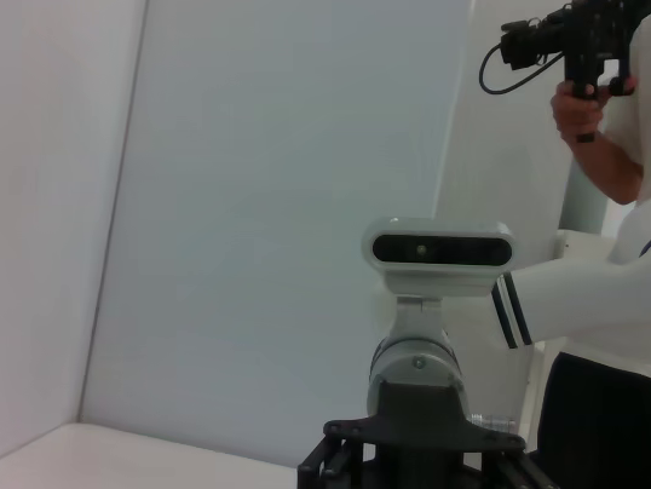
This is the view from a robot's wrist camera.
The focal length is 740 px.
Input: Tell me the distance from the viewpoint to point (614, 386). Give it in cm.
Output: 101.6 centimeters
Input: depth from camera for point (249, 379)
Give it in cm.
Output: 89.7 centimeters
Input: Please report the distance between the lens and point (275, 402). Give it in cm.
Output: 89.5 centimeters
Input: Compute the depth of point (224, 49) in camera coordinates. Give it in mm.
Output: 883 millimeters
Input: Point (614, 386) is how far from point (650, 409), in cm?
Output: 5.4 centimeters
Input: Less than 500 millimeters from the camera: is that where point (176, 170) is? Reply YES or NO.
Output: NO
